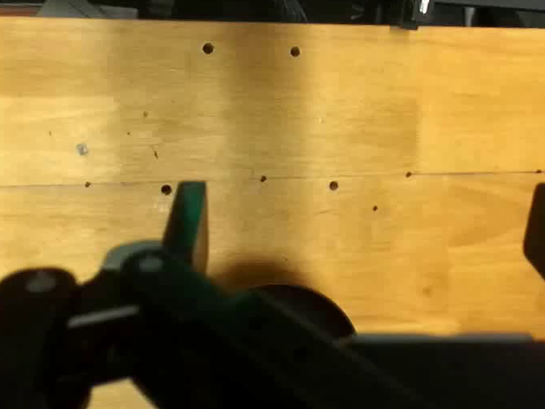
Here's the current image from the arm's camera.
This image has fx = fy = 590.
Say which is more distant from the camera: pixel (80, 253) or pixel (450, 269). I think pixel (450, 269).
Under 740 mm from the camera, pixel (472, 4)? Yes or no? Yes.
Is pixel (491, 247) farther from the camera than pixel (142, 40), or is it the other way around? Pixel (491, 247) is further away.
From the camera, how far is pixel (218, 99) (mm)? It's roughly 555 mm from the lens.
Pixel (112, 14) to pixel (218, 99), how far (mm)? About 139 mm.
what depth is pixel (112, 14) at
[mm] The camera is 571 mm from pixel (112, 14).
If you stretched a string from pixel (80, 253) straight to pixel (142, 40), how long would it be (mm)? Somewhere around 203 mm.
